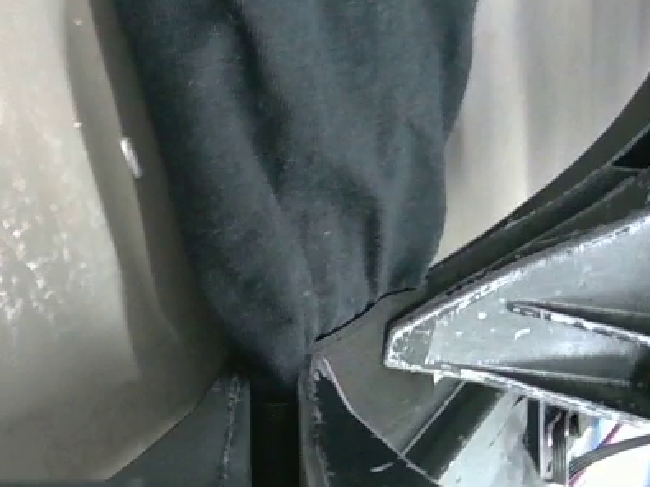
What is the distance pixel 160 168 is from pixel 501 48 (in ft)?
0.567

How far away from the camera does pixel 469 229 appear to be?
9.95 inches

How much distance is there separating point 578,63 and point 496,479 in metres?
0.208

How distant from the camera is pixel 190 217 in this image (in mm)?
127

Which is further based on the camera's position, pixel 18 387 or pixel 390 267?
pixel 390 267

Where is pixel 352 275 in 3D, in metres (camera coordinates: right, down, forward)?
(0.007, 0.008, 0.161)

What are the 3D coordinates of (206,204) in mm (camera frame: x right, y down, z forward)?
(-23, -8, 126)

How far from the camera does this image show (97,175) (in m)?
0.115

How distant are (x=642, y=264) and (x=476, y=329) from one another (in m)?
0.043

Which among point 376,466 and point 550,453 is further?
point 550,453

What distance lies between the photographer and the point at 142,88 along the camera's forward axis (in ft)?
0.399

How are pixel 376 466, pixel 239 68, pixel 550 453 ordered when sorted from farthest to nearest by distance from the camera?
pixel 550 453 > pixel 239 68 > pixel 376 466

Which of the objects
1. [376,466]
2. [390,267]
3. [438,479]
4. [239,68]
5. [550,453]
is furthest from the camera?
[550,453]

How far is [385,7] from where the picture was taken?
0.501 feet

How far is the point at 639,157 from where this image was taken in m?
0.183

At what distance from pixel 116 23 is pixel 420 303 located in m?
0.111

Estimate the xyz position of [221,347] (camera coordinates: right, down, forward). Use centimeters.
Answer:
(-2.4, 2.4, 14.7)

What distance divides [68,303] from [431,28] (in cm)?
11.6

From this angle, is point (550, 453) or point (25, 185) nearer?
point (25, 185)

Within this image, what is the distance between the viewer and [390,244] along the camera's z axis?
0.169 meters

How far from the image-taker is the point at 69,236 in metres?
0.112

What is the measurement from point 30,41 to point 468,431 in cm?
23.3

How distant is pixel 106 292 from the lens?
11.9 cm
